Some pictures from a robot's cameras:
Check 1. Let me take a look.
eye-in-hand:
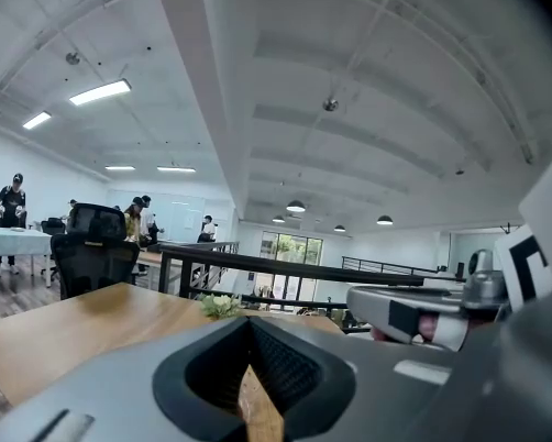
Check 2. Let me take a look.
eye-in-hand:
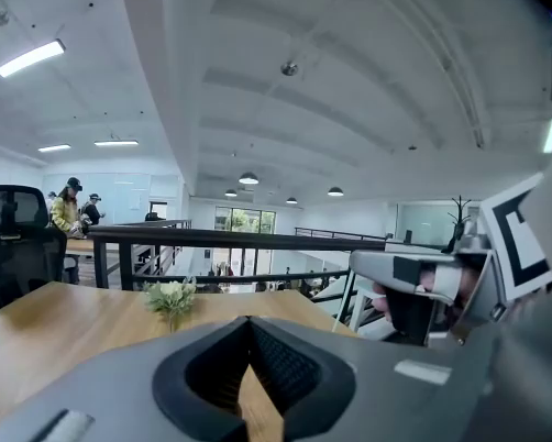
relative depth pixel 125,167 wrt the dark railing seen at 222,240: 10 ft
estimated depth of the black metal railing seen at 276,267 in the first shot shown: 3 ft
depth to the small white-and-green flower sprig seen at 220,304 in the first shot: 2 ft
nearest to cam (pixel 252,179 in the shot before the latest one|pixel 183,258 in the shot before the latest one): Pixel 183,258 in the shot before the latest one
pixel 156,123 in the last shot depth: 12 ft
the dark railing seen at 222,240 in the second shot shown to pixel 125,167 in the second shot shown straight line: 18 ft
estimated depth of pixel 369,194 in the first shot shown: 20 ft
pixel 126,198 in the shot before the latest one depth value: 14 ft
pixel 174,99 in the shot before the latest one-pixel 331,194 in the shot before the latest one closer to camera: Pixel 174,99 in the shot before the latest one
